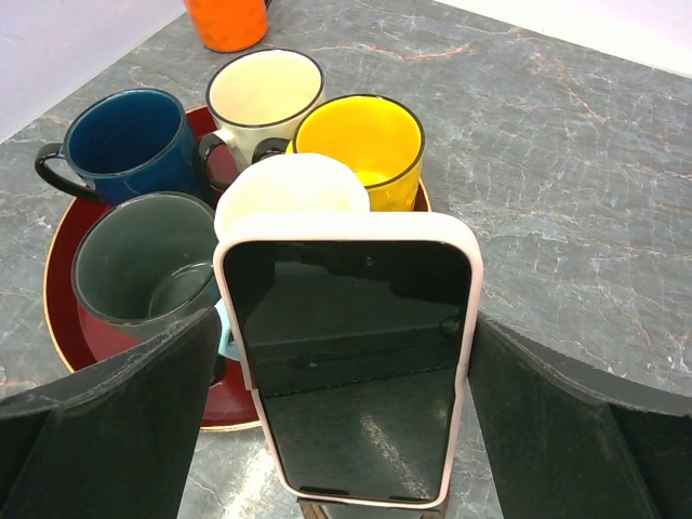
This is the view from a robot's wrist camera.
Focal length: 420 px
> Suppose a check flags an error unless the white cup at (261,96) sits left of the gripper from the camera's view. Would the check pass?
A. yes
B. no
A
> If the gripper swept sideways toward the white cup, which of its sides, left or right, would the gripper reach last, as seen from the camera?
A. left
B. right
A
